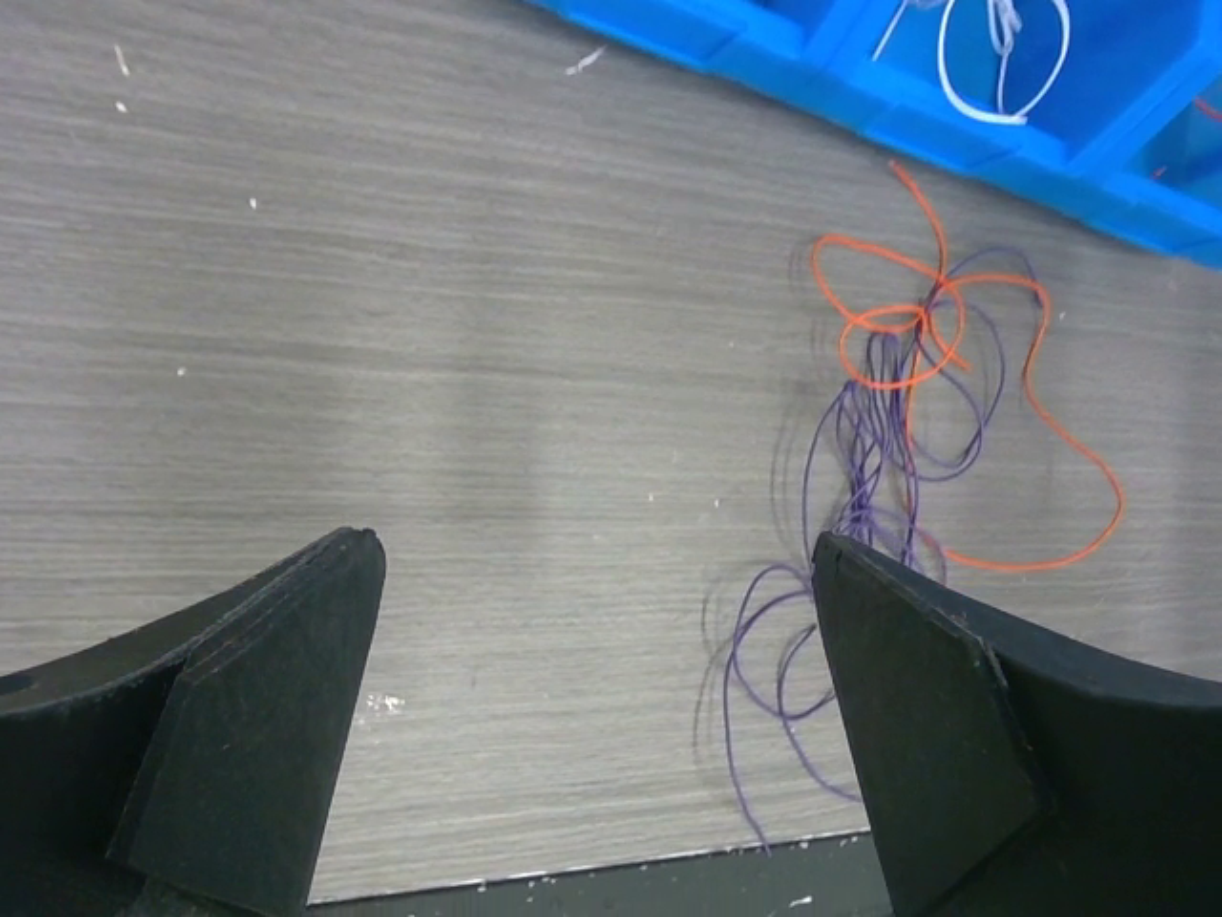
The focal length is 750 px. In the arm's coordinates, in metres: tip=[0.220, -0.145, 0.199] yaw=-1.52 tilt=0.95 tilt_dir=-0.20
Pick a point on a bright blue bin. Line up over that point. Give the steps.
Bright blue bin: at (1117, 119)
Going straight down, the gripper lands at: (457, 516)
Offset right in the picture ≈ 0.285 m
Offset up in the picture ≈ 0.181 m
Picture right, in the arm's axes = (cos(yaw), sin(yaw)) = (cos(-1.52), sin(-1.52)) = (0.051, -0.999)
Picture up, in the arm's axes = (-sin(yaw), cos(yaw)) = (0.999, 0.051)
Move = offset right × picture right + offset up × picture up = 0.285 × (0.051, -0.999) + 0.181 × (0.999, 0.051) = (0.195, -0.275) m
Goal = tip + move = (0.220, -0.145) + (0.195, -0.275) = (0.415, -0.420) m
Length of the move = √(0.195² + (-0.275)²) = 0.337 m
Lined up already (within 0.02 m)? 0.337 ≥ 0.02, so no
